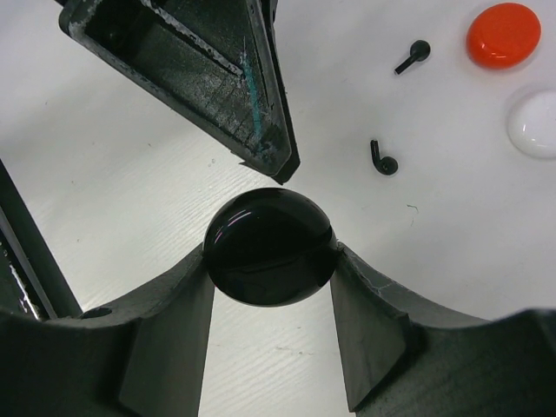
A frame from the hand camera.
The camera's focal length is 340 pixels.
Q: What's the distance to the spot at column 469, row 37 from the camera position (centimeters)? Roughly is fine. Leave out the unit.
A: 27
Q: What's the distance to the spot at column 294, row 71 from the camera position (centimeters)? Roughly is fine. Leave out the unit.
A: 30
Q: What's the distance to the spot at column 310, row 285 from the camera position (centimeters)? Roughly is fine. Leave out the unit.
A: 12
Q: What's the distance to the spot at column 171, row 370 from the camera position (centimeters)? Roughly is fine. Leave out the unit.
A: 8
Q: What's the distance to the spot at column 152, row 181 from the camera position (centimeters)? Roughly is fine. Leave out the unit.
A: 32
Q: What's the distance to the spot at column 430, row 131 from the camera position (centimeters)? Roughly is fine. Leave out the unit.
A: 28
